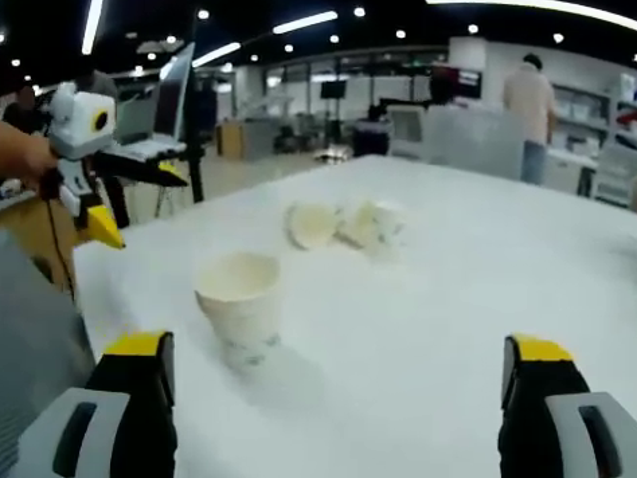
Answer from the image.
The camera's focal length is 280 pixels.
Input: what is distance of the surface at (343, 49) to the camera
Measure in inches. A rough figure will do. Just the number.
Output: 197
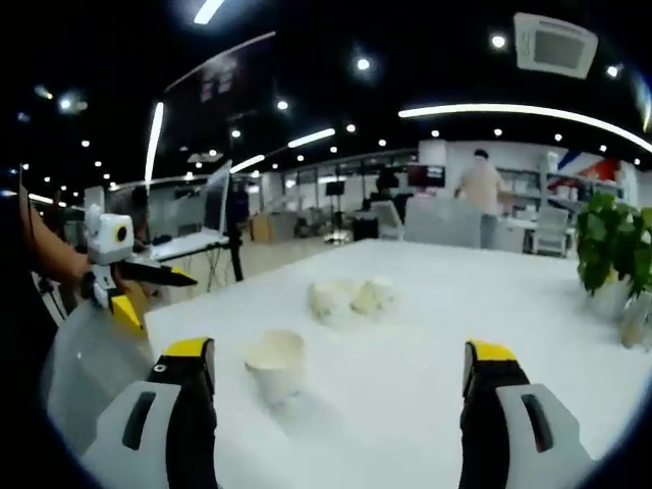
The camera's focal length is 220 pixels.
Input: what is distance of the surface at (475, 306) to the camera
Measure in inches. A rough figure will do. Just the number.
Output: 17
